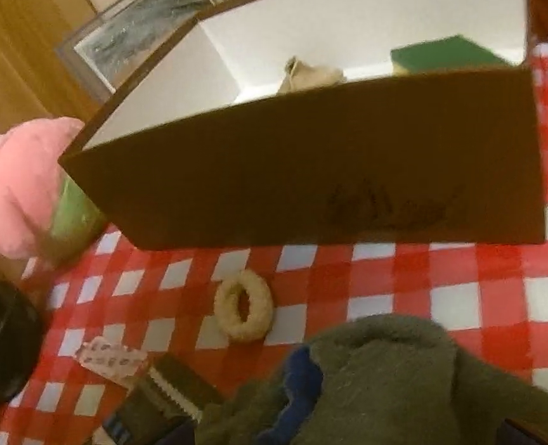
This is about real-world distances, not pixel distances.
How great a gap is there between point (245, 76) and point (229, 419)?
1.384ft

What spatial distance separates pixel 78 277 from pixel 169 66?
22.8 cm

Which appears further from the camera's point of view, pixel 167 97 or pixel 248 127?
pixel 167 97

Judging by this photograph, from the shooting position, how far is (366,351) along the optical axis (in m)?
0.184

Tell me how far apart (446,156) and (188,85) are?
335 mm

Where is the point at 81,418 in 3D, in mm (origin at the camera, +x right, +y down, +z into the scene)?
(-154, 142, 322)

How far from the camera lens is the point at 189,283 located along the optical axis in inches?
14.19

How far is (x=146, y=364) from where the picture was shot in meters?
0.319

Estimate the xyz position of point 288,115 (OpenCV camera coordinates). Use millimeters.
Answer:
(7, -55, 239)

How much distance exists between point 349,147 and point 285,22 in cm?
28.0

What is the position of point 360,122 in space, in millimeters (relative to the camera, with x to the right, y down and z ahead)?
(41, -50, 227)

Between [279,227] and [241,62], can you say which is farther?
[241,62]

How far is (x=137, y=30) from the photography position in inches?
22.43

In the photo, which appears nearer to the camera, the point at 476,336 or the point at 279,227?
the point at 476,336

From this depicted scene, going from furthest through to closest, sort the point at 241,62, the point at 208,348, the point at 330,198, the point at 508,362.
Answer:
1. the point at 241,62
2. the point at 208,348
3. the point at 330,198
4. the point at 508,362

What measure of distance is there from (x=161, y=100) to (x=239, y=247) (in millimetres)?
191

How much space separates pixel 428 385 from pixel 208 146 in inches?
7.24

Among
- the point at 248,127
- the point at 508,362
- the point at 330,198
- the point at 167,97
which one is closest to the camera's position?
the point at 508,362

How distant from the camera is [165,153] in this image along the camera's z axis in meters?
0.299

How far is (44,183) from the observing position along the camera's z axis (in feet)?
1.399

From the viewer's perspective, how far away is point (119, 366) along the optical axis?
0.332 m

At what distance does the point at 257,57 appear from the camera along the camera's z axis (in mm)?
511

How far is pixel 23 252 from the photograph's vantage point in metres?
0.398
